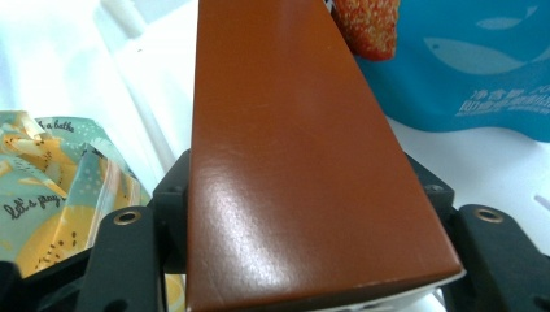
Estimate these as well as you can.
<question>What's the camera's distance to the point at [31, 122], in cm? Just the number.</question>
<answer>16.9</answer>
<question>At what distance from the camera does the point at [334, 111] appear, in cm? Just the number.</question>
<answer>8.5</answer>
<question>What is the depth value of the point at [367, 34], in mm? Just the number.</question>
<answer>120</answer>
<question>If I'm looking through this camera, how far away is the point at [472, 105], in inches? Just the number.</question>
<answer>4.7</answer>
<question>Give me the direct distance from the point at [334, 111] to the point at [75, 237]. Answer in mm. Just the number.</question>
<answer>104</answer>
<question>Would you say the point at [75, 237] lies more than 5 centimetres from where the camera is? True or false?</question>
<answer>True</answer>
